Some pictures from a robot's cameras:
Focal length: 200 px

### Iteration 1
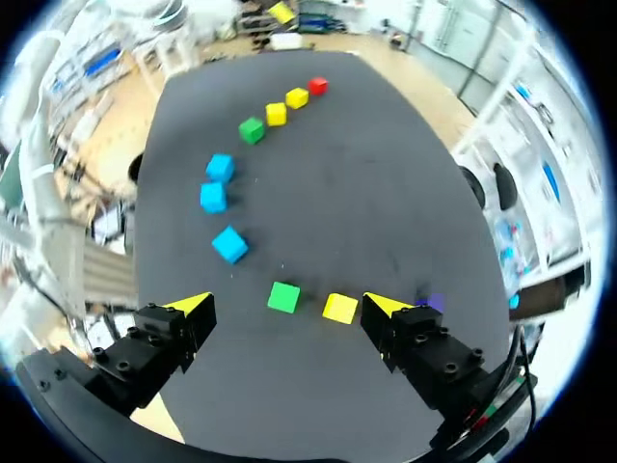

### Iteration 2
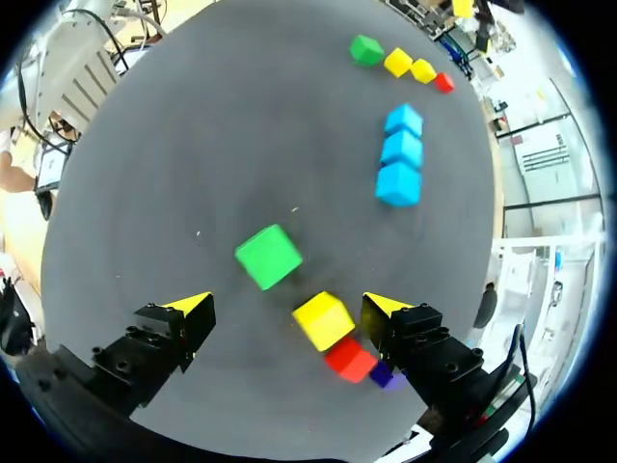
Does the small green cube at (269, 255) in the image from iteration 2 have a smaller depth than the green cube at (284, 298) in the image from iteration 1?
Yes

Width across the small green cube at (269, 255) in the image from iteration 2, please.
3.3 cm

